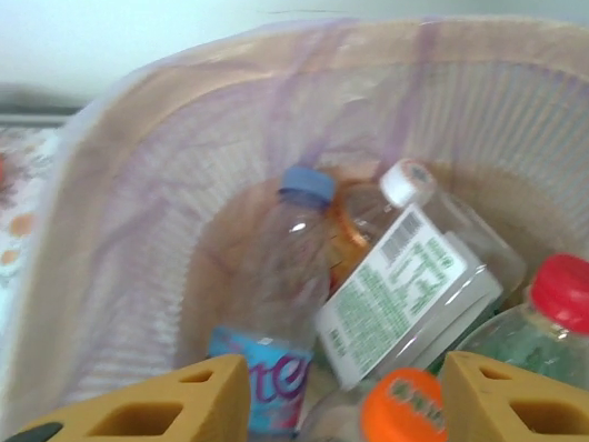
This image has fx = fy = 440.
(1) If the green-printed label at pixel (x=409, y=294) were dragged vertically to the bottom of the photo, would the bottom-left quarter contain it?
Solution: No
(2) Measuring sideways from the bin at pixel (x=509, y=106), which edge of the frame, right or left, could a ruler reach only in the longest distance?
Solution: Left
